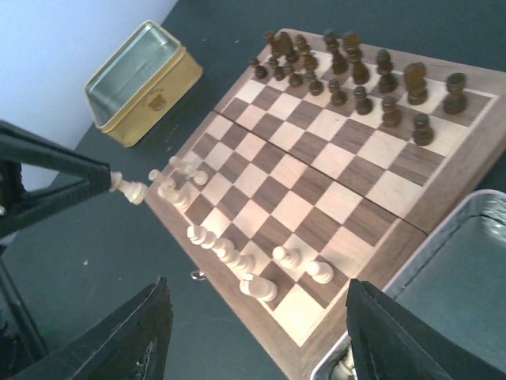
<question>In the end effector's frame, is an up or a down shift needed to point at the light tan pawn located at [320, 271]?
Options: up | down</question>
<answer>down</answer>
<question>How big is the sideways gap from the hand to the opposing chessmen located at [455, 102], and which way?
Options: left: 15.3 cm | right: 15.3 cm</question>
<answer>right: 15.3 cm</answer>
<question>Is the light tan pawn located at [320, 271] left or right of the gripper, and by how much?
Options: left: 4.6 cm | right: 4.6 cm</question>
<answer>right: 4.6 cm</answer>
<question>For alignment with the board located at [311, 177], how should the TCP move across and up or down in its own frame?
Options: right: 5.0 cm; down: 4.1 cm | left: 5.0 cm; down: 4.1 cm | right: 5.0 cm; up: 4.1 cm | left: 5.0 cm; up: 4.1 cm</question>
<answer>right: 5.0 cm; down: 4.1 cm</answer>
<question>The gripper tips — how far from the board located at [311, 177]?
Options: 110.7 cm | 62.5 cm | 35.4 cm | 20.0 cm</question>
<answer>20.0 cm</answer>
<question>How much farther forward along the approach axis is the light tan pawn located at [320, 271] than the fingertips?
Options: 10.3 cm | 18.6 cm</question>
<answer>10.3 cm</answer>
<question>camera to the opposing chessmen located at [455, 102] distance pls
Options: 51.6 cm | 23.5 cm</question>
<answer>23.5 cm</answer>
